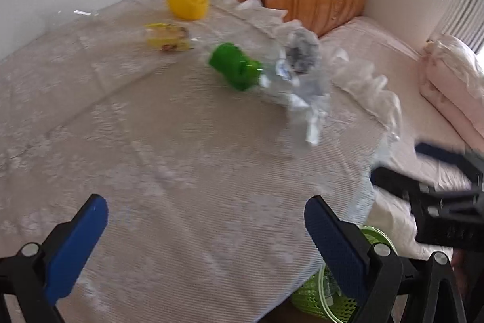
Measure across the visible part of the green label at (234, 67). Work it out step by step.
Real size ≈ 4.1 cm
Edges: (225, 81), (245, 54)
Apparent size = √((245 − 225)² + (81 − 54)²) = 34 px
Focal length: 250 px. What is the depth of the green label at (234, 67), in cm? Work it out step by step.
Distance = focal length × real size / apparent size = 250 × 4.1 / 34 = 30.1 cm
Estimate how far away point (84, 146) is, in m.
0.25
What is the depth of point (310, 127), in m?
0.25
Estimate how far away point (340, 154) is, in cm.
26.7
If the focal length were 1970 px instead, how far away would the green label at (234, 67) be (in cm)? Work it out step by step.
Distance = focal length × real size / apparent size = 1970 × 4.1 / 34 = 237.6 cm
